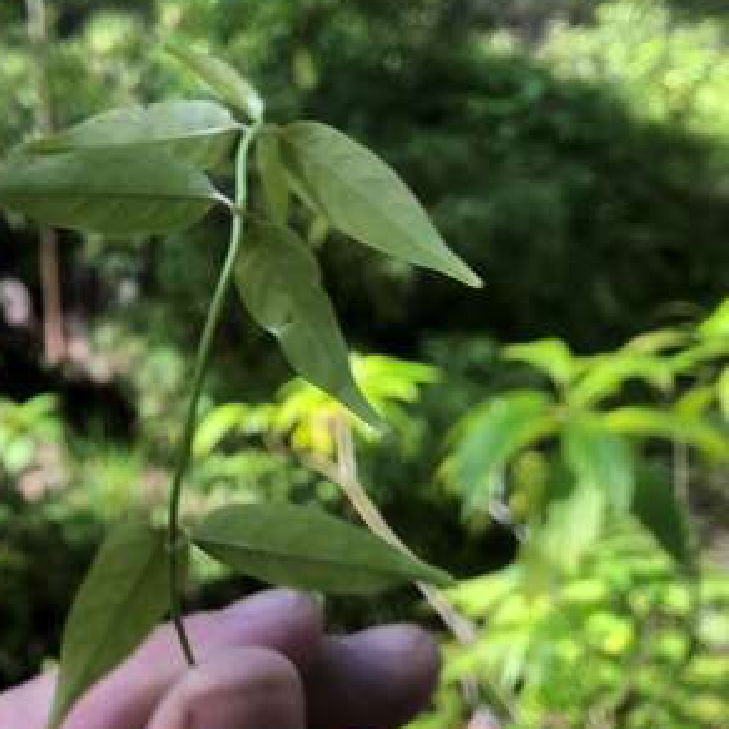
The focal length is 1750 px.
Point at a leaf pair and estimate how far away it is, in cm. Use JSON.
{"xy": [234, 544], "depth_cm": 23.4}
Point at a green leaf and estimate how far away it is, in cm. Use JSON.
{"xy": [98, 191], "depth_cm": 21.8}
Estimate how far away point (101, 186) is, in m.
0.22
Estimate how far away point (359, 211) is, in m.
0.22
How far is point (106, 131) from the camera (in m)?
0.23
